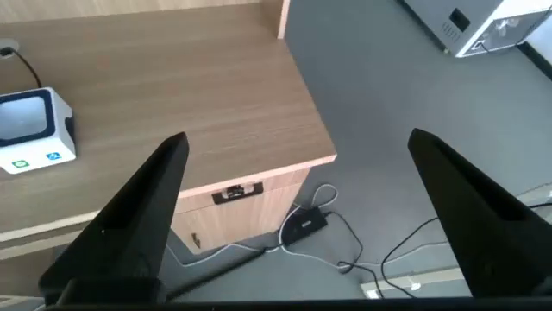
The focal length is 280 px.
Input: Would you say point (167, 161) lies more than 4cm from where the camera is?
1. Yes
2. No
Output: 1
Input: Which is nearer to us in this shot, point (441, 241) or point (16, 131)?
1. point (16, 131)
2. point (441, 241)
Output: 1
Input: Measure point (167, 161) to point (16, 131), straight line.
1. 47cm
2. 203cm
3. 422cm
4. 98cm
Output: 1
